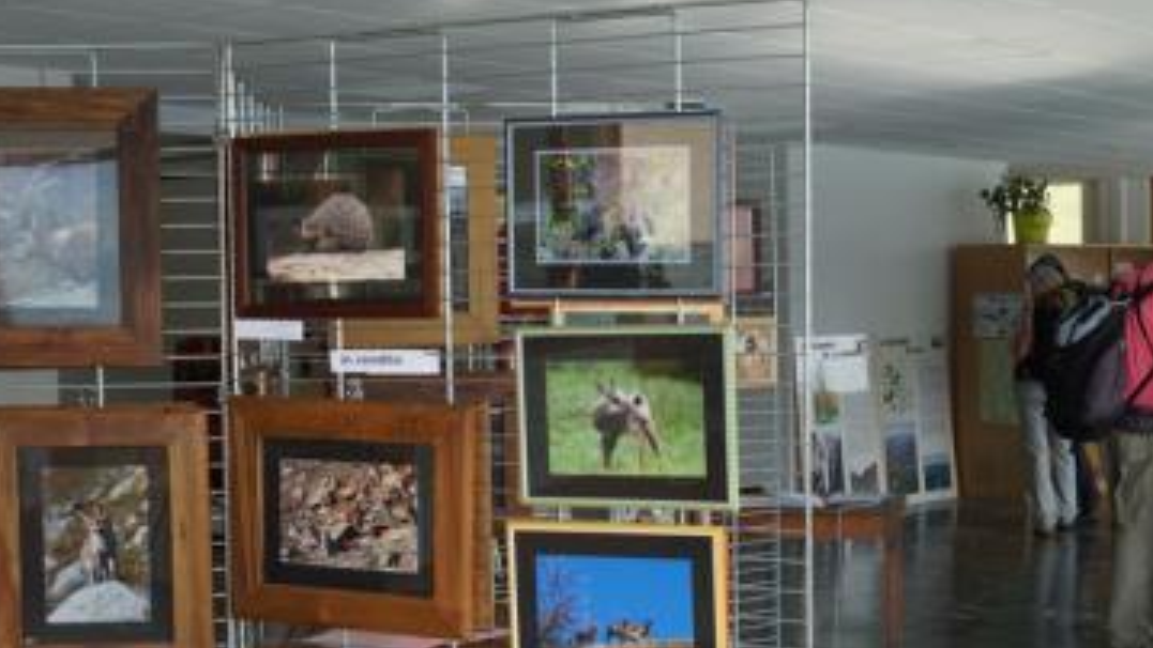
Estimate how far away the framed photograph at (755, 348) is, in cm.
555.3
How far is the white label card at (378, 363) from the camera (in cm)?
323.8
